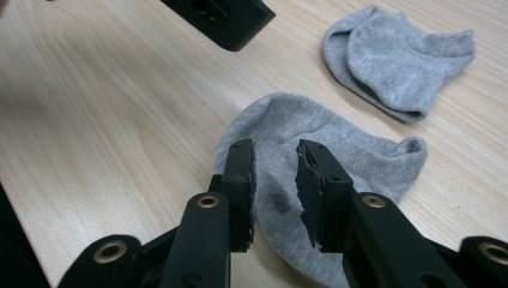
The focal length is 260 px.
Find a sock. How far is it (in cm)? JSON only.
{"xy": [392, 63], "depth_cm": 16.0}
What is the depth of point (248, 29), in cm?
10.1
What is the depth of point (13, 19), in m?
0.188
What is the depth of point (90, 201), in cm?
12.6
